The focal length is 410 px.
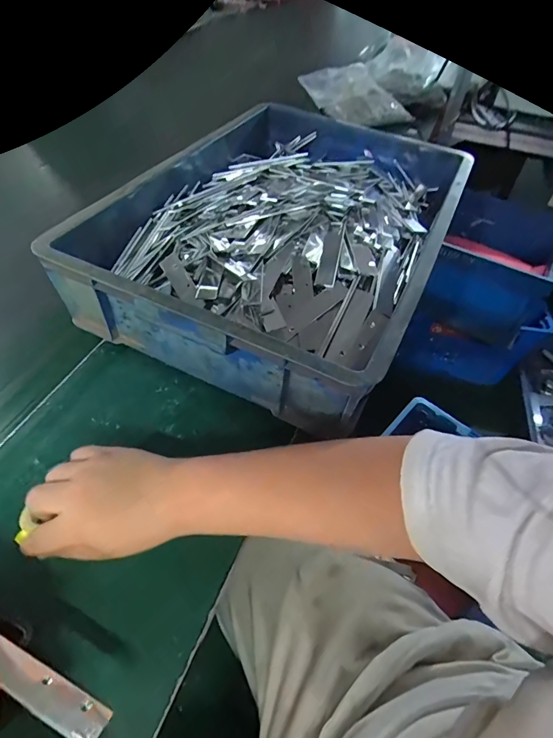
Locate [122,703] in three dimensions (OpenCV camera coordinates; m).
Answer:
(-0.117, 0.255, 0.314)

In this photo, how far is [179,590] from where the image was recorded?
36.7 centimetres

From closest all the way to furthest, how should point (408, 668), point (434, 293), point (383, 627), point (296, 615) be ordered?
point (408, 668), point (383, 627), point (296, 615), point (434, 293)

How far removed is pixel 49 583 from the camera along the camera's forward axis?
0.366 meters

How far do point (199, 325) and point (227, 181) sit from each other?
0.367m

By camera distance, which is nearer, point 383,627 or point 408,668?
point 408,668

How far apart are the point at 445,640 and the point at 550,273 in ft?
3.236

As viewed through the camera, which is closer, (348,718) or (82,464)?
(82,464)

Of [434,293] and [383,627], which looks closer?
[383,627]

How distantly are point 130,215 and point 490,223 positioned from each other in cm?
122.4

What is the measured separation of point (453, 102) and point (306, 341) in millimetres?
1229

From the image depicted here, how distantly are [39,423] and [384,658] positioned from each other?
0.448m

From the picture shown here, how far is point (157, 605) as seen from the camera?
36.1 centimetres

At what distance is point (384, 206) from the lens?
27.41 inches

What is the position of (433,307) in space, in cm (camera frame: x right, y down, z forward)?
(48.6, -19.1, 128.0)

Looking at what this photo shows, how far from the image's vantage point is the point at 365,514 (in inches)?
12.64

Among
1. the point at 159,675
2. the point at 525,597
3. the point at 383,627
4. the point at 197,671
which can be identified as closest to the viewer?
the point at 525,597

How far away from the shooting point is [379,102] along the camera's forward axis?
1152mm

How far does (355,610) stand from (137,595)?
0.826ft

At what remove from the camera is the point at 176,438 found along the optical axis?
1.615 feet

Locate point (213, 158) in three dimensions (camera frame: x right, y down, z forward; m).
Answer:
(-0.107, -0.360, 0.705)

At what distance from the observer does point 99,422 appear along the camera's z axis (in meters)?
0.478

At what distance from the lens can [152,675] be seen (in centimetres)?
32.8
